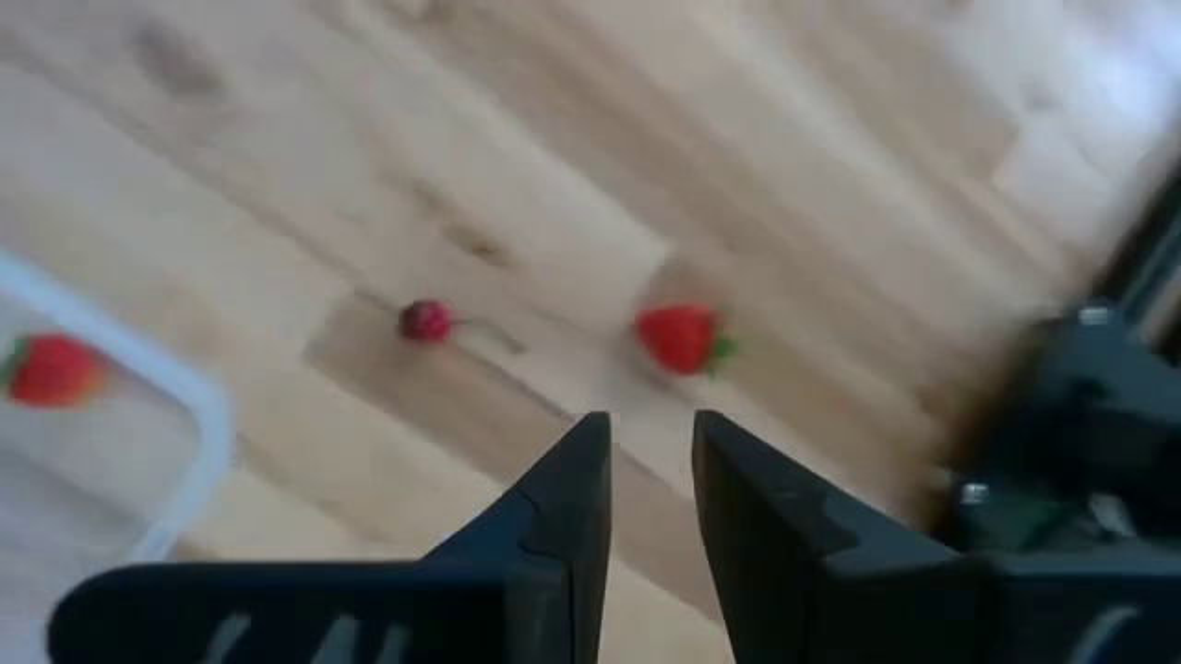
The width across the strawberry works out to 3.4 cm.
